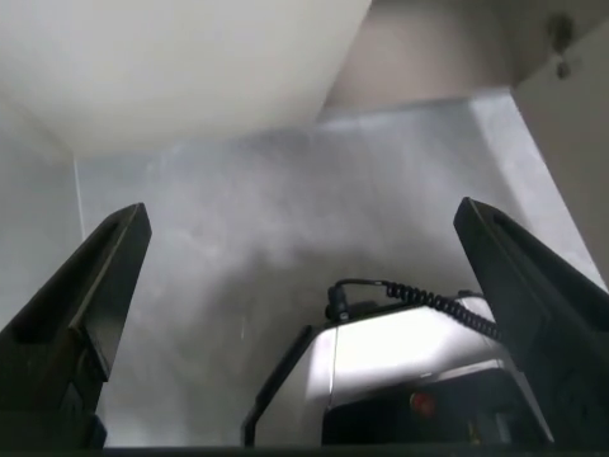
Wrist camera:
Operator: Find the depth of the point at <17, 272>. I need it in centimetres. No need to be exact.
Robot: Maybe 48 centimetres.
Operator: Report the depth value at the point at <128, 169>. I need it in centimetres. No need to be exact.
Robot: It's roughly 72 centimetres from the lens.
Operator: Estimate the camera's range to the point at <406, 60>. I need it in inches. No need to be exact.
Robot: It's roughly 28 inches from the lens.
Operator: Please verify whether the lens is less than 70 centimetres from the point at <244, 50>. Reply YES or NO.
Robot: YES.
